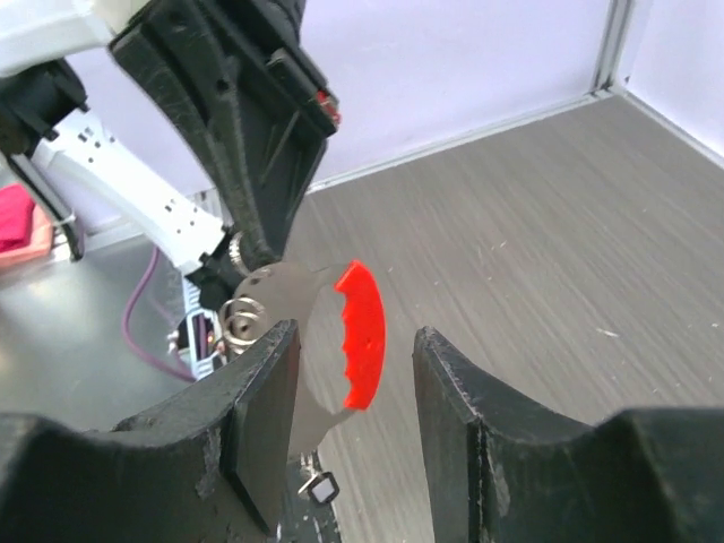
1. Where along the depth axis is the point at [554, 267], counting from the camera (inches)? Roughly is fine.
~26 in.
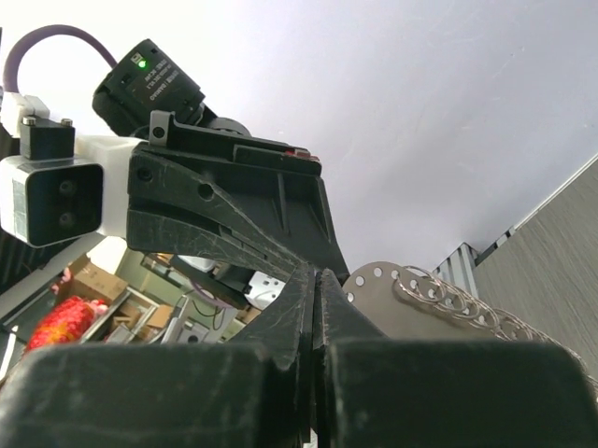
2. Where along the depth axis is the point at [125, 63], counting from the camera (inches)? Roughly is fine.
~11 in.
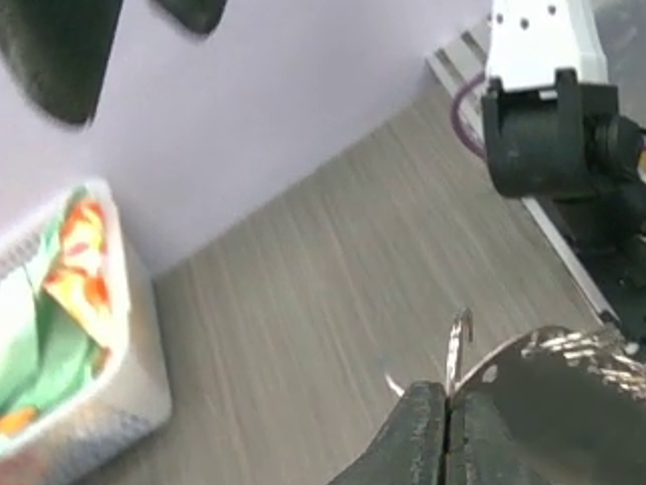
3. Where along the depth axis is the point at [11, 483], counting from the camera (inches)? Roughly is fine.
~28 in.
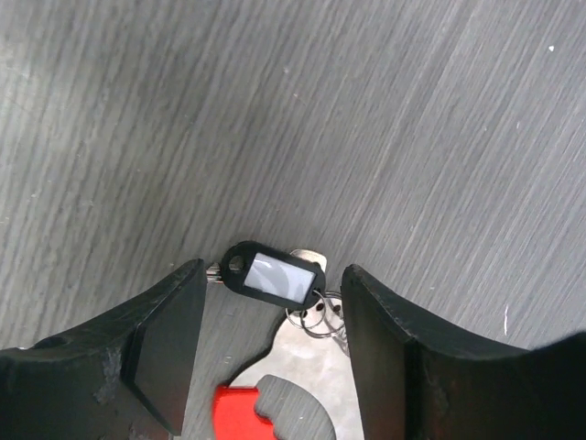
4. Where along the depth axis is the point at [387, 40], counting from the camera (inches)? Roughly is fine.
~6 in.
